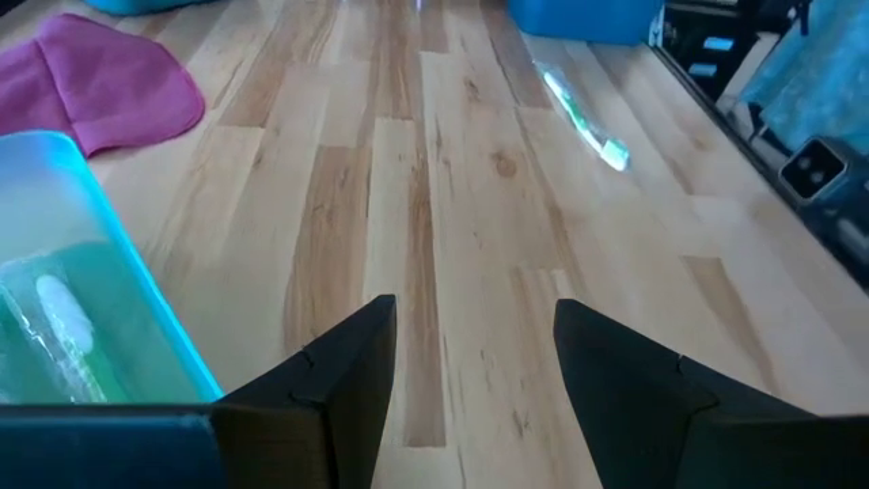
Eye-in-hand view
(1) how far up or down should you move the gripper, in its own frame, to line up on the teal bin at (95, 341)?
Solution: down: 6.2 cm
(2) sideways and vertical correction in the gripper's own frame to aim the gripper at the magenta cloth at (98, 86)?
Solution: left: 28.4 cm and up: 5.8 cm
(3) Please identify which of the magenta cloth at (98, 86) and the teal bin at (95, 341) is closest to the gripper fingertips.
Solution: the teal bin
